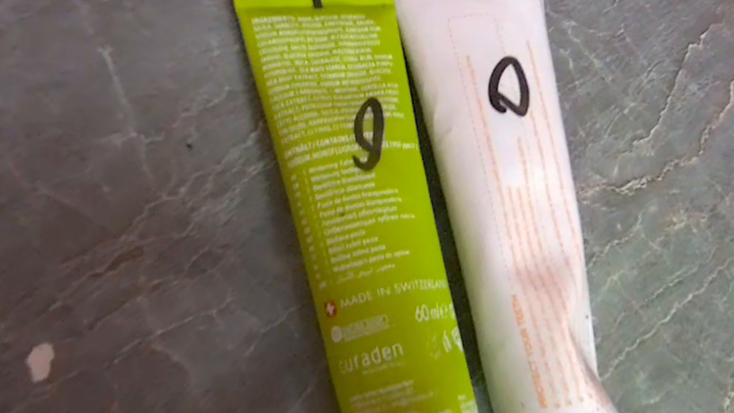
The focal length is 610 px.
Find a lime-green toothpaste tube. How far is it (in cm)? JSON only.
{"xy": [320, 32], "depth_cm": 16.3}
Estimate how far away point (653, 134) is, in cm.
20.9
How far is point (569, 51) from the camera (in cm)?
20.2
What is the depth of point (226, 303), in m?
0.149
